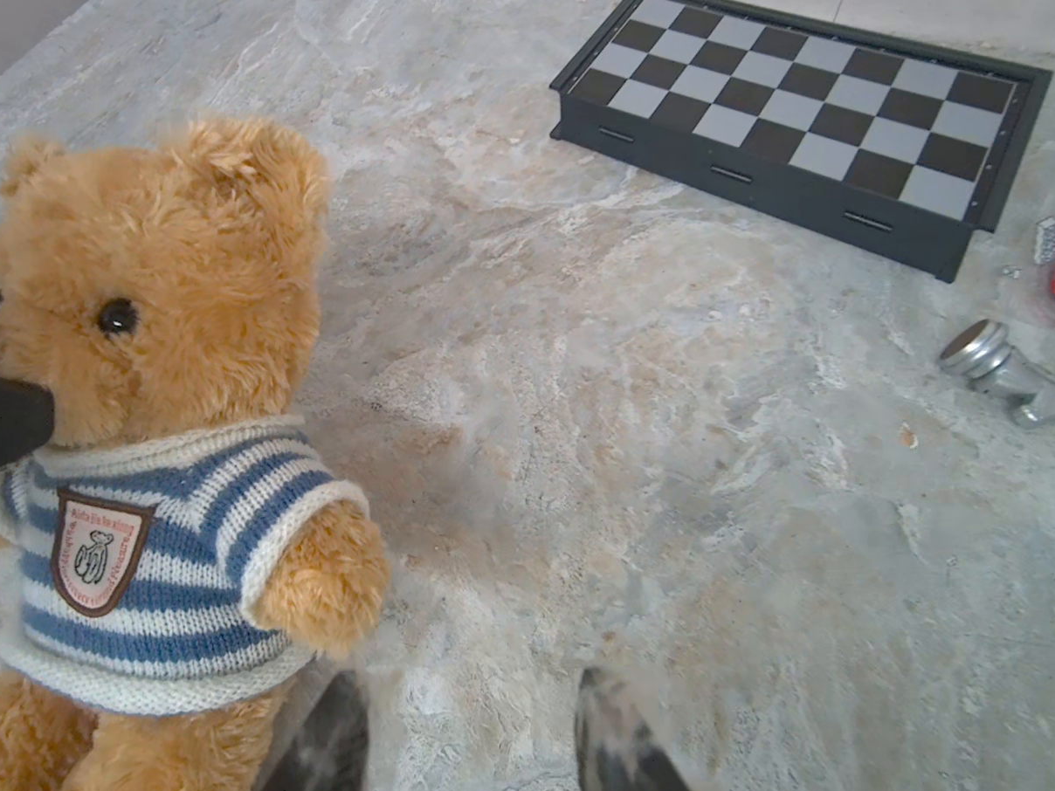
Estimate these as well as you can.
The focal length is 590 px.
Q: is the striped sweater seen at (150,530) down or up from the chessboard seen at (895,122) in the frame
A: down
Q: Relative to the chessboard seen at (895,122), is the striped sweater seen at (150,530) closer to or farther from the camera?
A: closer
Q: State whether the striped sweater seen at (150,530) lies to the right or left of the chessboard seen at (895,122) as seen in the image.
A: left
